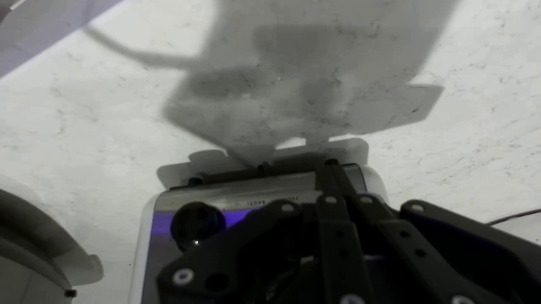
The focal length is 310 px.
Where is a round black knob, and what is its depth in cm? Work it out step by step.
Pixel: (196, 226)
Edge pixels: (171, 235), (218, 209)
Apparent span = sqrt((218 - 171)^2 + (235 - 209)^2) = 54 px
Actual span: about 2.7 cm
Depth = focal length * actual span / apparent span = 310 * 2.7 / 54 = 15.5 cm
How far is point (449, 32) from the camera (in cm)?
14.6
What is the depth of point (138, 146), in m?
0.200
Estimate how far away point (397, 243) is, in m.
0.092
